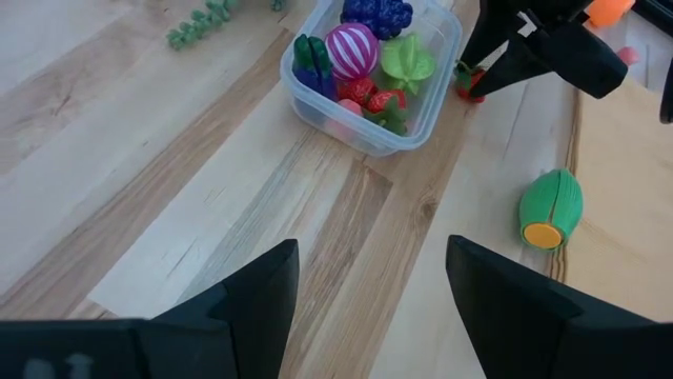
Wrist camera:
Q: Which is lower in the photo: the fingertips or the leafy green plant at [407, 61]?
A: the fingertips
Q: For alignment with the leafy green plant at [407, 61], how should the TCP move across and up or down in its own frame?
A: right by 4.7 cm / up by 6.2 cm
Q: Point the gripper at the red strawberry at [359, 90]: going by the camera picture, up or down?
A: up
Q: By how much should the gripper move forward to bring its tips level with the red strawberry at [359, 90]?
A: 19.7 cm
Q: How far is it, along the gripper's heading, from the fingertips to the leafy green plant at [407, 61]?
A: 21.4 cm
